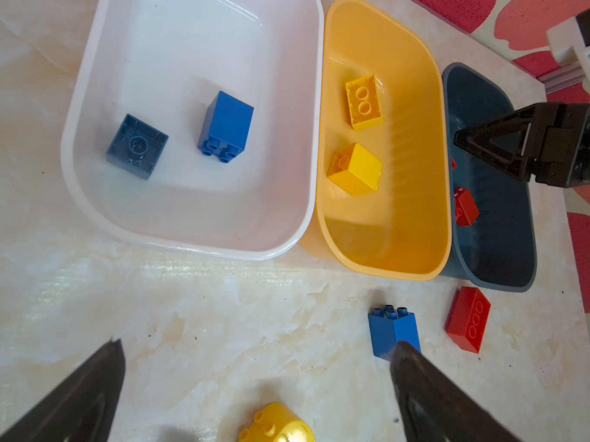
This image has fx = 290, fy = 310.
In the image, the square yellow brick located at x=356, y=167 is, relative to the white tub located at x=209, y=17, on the right.
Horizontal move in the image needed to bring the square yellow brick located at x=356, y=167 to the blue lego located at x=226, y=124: left.
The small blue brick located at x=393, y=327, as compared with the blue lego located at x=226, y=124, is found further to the right in the image.
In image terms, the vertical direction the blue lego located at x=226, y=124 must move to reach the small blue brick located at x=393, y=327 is down.
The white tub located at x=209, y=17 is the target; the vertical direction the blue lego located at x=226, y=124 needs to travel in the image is up.
